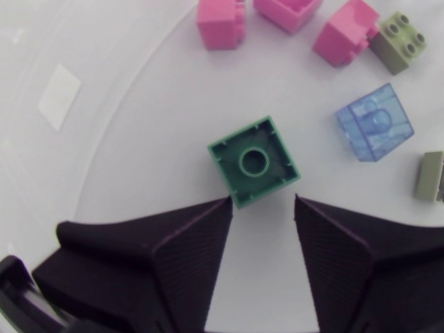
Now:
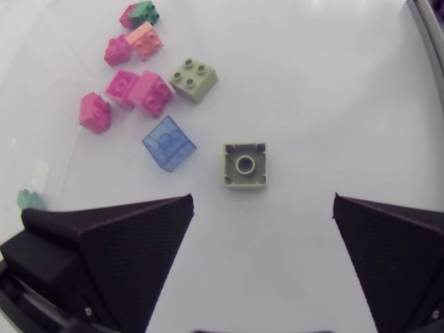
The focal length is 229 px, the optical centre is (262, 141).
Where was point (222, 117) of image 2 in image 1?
[417, 105]
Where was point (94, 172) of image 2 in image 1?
[196, 117]
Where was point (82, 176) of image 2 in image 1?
[162, 118]
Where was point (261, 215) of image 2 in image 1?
hidden
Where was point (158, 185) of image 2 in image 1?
[331, 172]
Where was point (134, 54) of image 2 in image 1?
out of view
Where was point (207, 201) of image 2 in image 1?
[388, 206]
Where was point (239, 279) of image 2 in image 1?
hidden
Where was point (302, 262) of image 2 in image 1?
hidden
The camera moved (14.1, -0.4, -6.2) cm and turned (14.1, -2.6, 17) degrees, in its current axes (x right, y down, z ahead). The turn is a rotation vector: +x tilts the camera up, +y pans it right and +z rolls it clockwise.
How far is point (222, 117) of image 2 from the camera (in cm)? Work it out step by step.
In image 1: (417, 105)
Lens distortion: too large to triangulate
Depth ≈ 19.6 cm
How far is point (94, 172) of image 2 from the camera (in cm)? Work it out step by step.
In image 1: (196, 117)
Lens distortion: too large to triangulate
Depth ≈ 18.6 cm
